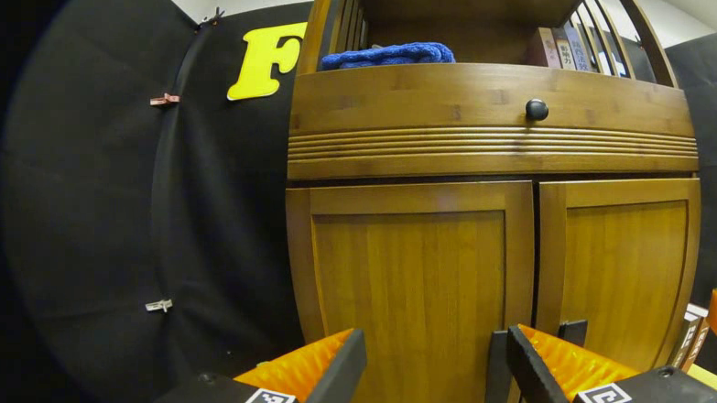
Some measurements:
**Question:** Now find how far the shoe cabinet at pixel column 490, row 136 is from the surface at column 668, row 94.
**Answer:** 312 mm

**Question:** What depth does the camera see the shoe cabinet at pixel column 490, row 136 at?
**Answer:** 286 mm

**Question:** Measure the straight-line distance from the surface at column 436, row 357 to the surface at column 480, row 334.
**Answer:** 65 mm

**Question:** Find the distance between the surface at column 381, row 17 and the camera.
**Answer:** 674 mm

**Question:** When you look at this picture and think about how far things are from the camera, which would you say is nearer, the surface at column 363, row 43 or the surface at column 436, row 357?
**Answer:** the surface at column 436, row 357

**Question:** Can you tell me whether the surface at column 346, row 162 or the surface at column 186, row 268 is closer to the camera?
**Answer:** the surface at column 346, row 162

